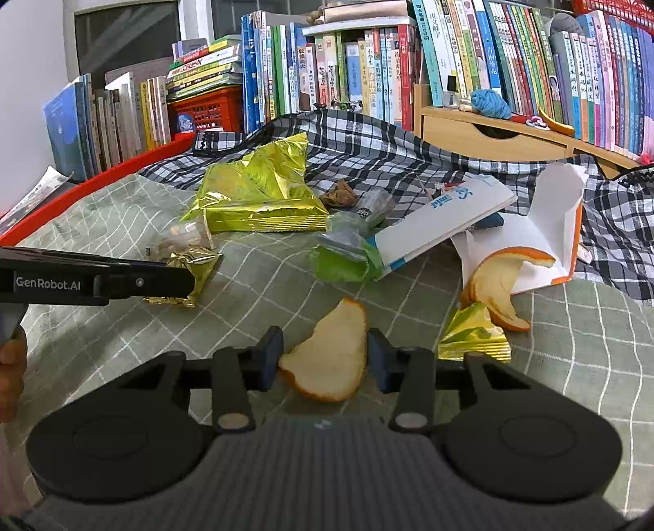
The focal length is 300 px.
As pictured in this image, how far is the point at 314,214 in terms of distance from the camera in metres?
0.265

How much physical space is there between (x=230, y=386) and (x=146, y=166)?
555 mm

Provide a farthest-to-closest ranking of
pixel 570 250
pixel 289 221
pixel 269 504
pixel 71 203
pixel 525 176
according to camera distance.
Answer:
pixel 71 203
pixel 525 176
pixel 289 221
pixel 570 250
pixel 269 504

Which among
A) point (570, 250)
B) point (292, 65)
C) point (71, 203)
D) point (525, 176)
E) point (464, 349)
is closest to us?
point (464, 349)

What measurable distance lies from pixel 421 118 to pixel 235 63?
0.384m

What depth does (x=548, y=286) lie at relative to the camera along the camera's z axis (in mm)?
184

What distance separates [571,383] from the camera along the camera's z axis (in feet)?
0.396

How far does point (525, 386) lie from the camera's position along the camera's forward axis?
6.1 cm

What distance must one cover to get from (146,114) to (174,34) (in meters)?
0.404

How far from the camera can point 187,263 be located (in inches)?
8.17

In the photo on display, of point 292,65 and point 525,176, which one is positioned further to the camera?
point 292,65

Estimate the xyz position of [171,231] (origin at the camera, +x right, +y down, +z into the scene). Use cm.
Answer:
(-13.3, -2.6, 24.2)

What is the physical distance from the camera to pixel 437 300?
18.8 cm

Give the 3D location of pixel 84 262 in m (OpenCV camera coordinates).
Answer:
(-0.112, 0.001, 0.110)

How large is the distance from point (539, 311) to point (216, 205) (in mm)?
274

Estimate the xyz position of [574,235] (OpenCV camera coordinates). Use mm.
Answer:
(178, -18, 162)

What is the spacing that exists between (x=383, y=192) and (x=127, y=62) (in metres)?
0.859

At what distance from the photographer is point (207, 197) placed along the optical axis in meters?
0.269

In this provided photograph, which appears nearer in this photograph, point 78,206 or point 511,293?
point 511,293

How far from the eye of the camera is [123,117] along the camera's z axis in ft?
1.691

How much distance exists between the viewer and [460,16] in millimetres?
334

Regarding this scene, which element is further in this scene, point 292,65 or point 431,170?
point 292,65

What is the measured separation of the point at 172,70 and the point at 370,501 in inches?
34.01
